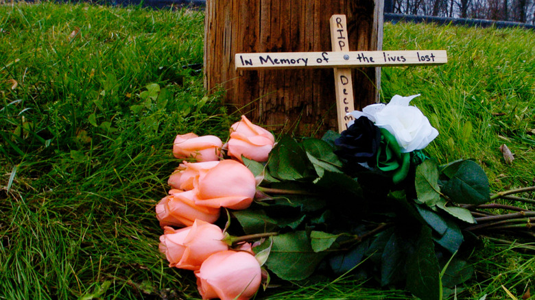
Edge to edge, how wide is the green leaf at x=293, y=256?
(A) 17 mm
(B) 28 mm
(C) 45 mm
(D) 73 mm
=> C
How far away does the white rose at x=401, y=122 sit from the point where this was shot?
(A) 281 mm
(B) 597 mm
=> B
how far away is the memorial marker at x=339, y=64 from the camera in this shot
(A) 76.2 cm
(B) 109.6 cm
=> A
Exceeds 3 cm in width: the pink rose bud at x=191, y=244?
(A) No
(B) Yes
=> B
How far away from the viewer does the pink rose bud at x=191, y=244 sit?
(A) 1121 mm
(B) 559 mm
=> B
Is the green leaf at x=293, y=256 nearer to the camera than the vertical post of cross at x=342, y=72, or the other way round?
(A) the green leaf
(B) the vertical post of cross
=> A
